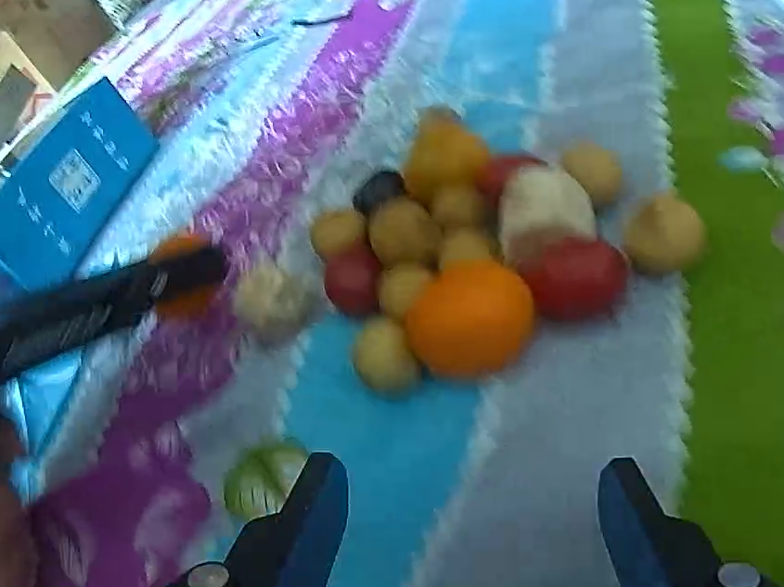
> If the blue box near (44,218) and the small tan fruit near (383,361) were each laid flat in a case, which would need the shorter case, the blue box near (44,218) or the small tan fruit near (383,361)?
The small tan fruit.
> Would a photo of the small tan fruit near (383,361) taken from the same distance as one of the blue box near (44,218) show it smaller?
Yes.
